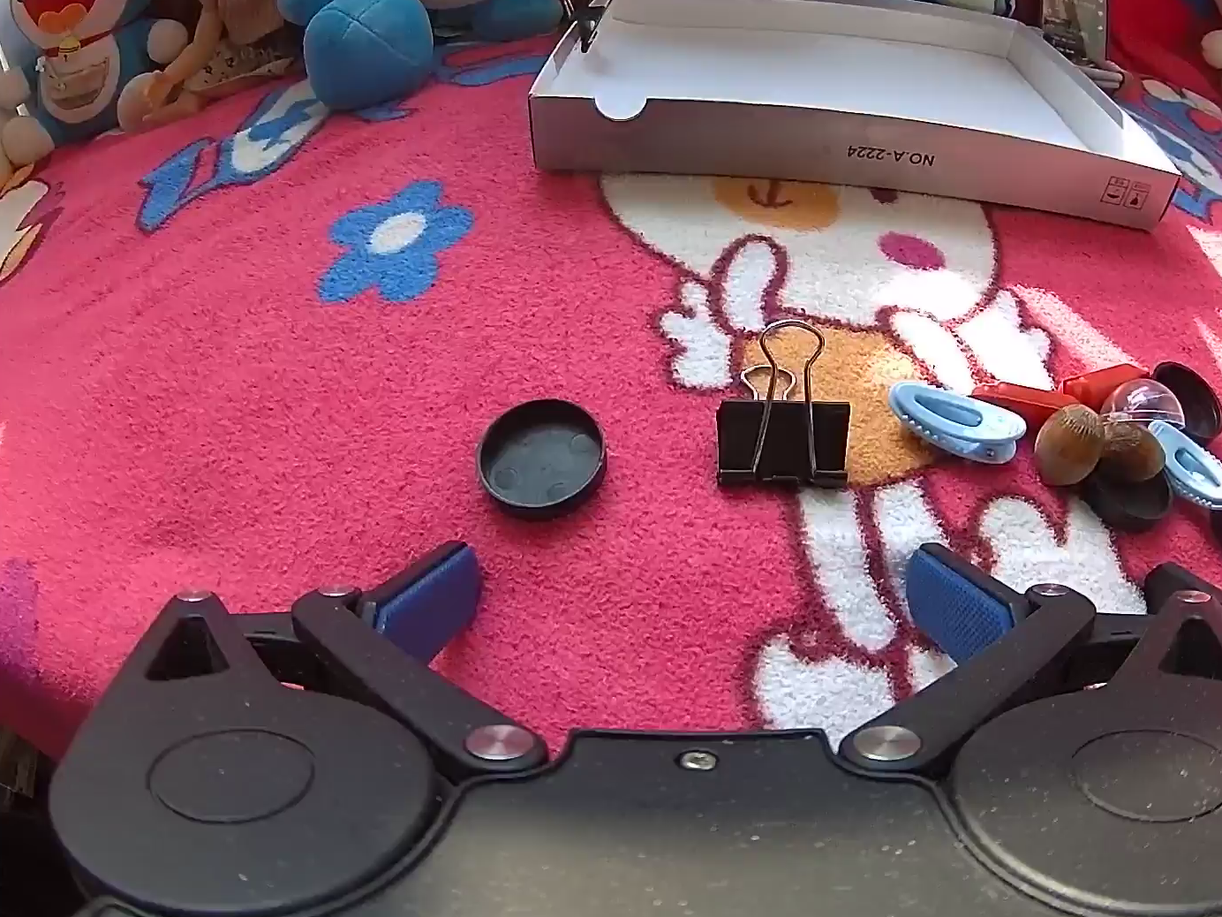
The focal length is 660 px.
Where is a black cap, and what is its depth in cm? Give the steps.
Position in the image: (540, 458)
Edge pixels: (479, 479), (603, 438)
Apparent size = sqrt((603 - 479)^2 + (479 - 438)^2) = 131 px
Physical size: about 3.4 cm
Distance = focal length * physical size / apparent size = 660 * 3.4 / 131 = 17.1 cm
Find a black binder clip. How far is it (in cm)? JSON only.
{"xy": [782, 443], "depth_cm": 16.5}
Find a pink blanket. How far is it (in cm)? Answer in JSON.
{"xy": [259, 383], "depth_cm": 18.4}
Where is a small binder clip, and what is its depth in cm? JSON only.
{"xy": [584, 25], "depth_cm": 32.4}
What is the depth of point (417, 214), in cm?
24.8
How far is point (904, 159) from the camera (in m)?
0.252
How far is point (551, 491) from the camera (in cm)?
16.0
